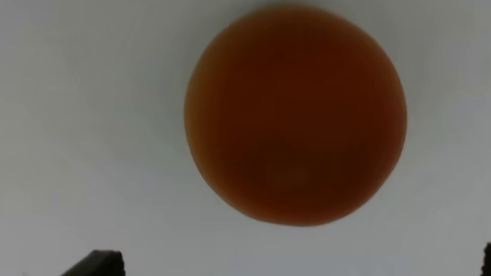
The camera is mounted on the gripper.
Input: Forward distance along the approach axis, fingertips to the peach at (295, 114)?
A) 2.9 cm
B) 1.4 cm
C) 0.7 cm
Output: A) 2.9 cm
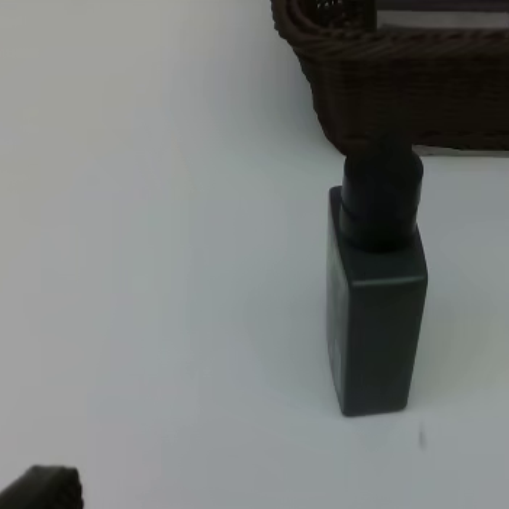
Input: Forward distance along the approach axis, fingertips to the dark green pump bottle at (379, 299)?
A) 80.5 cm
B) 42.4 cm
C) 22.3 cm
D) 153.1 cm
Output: C) 22.3 cm
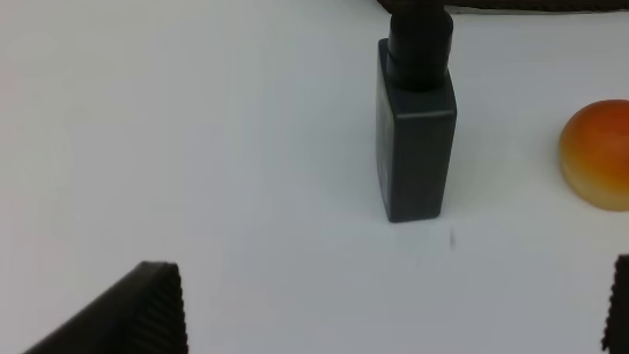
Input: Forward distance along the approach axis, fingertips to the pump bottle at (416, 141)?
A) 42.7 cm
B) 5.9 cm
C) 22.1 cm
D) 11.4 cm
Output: C) 22.1 cm
